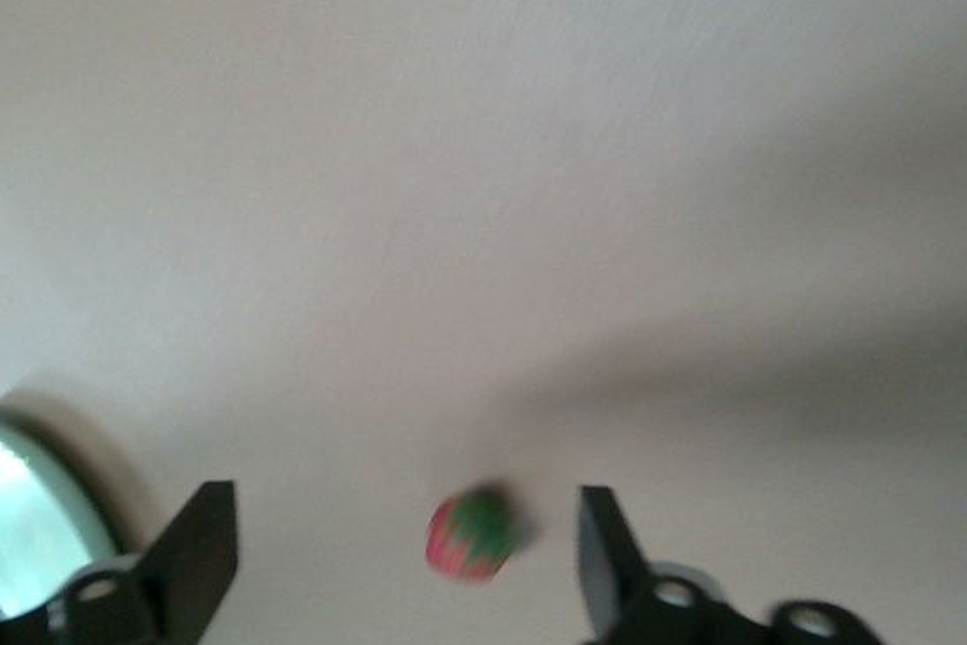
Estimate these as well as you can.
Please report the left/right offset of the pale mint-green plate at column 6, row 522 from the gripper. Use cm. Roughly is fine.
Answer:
left 28
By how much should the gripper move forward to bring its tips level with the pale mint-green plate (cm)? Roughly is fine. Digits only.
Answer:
27
